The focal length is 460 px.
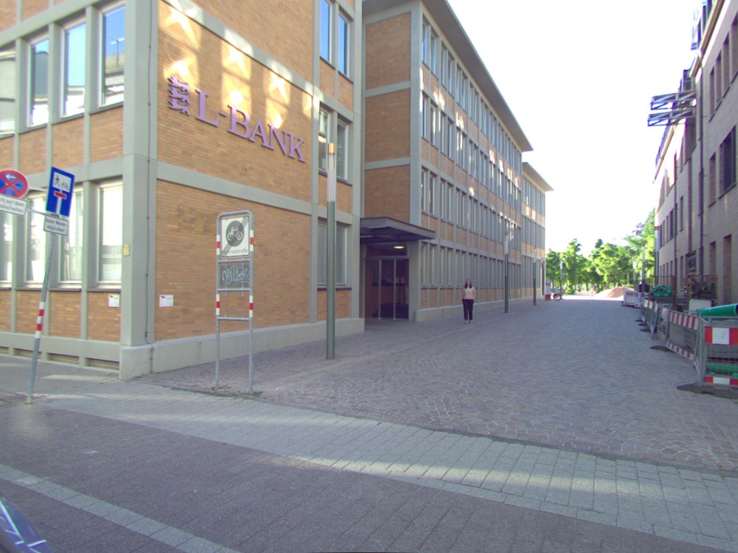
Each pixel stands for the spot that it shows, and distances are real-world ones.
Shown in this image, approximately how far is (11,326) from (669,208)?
138 ft

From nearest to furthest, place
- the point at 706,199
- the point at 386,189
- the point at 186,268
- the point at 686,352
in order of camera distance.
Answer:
the point at 186,268 < the point at 686,352 < the point at 386,189 < the point at 706,199

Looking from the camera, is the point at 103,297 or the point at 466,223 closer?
the point at 103,297

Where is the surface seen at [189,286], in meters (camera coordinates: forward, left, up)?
(8.93, 3.49, -0.20)

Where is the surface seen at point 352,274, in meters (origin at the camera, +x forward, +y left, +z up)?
(14.51, 0.53, 0.06)

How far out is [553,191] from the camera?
55.2 m

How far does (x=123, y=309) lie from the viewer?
25.8ft

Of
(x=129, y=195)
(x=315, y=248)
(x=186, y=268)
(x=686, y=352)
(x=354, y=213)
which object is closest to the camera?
(x=129, y=195)

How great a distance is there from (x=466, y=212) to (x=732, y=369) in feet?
60.1

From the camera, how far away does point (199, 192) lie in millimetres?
9122

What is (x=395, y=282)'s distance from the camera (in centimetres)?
1982

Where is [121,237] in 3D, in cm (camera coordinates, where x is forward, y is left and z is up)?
(780, 423, 65)

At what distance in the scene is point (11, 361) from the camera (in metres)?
9.31

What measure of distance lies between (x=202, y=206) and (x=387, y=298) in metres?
14.3

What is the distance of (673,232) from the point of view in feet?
117

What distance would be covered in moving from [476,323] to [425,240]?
412cm

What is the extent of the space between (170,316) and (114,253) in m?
1.49

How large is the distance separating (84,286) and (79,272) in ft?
1.77

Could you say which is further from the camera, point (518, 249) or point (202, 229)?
point (518, 249)

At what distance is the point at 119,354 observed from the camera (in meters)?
7.53

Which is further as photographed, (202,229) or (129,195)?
(202,229)

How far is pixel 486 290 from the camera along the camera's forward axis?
98.7 ft

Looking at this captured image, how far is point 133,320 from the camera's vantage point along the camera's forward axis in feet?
25.5
